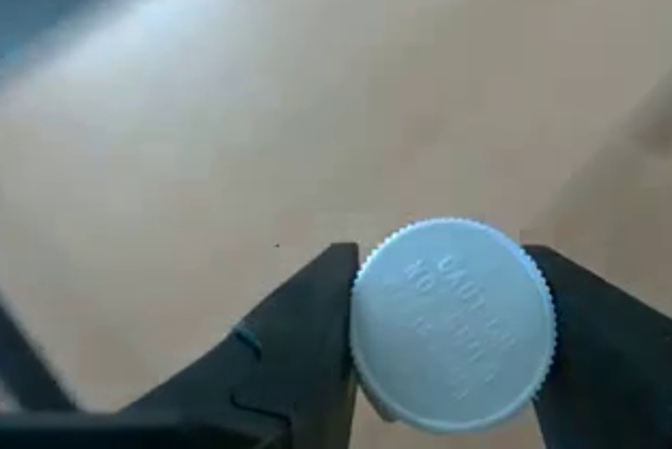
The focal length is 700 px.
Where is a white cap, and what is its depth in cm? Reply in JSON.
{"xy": [451, 321], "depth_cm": 8.7}
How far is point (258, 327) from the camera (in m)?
0.07
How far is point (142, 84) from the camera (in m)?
0.26
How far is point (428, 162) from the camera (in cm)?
22.8
